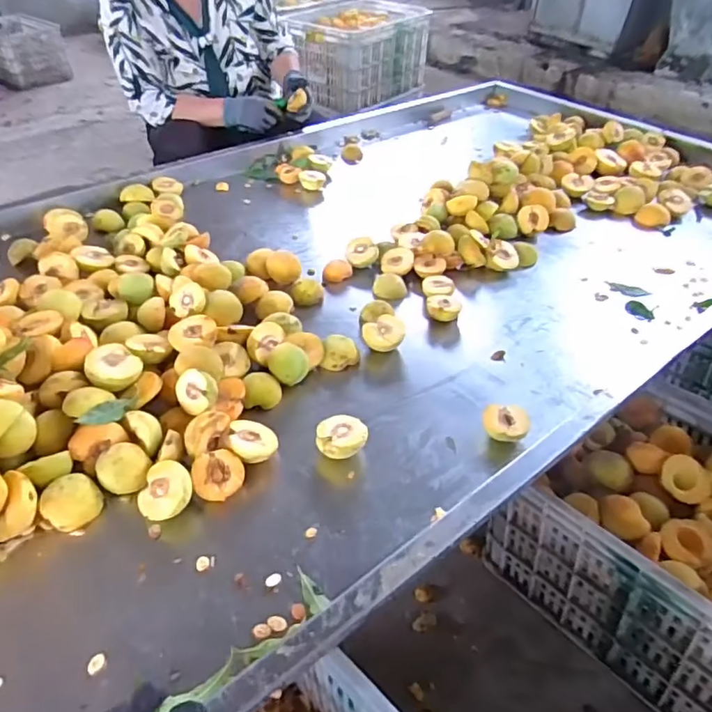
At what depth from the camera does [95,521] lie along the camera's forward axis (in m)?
0.609

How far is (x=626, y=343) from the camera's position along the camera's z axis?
82.9cm

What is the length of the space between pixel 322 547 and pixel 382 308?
396mm

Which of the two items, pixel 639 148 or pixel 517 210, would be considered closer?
pixel 517 210

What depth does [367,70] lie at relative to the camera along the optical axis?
1946 mm

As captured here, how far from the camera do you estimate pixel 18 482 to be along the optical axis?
58.2 centimetres

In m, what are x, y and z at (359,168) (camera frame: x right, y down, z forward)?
(0.008, -0.466, 1.351)

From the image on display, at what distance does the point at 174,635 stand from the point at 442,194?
91.7 cm

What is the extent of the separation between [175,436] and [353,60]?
1.686 metres

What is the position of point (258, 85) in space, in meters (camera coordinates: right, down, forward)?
(-0.267, -0.744, 1.495)

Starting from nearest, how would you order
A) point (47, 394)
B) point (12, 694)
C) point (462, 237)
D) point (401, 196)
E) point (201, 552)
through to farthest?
point (12, 694), point (201, 552), point (47, 394), point (462, 237), point (401, 196)

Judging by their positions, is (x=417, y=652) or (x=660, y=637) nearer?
(x=660, y=637)

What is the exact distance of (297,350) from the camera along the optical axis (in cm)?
75.6

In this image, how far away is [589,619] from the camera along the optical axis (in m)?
0.807

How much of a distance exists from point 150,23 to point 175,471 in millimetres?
1186

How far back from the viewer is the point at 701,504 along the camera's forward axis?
30.16 inches

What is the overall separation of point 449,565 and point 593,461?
1.041 feet

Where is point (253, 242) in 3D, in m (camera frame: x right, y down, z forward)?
(-0.196, -0.217, 1.042)

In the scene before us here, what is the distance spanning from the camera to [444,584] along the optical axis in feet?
3.129

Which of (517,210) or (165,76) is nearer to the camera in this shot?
(517,210)

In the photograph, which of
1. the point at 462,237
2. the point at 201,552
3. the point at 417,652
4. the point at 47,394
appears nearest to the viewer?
the point at 201,552

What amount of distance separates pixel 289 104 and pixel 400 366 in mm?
848

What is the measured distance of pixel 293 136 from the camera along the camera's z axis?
1374mm
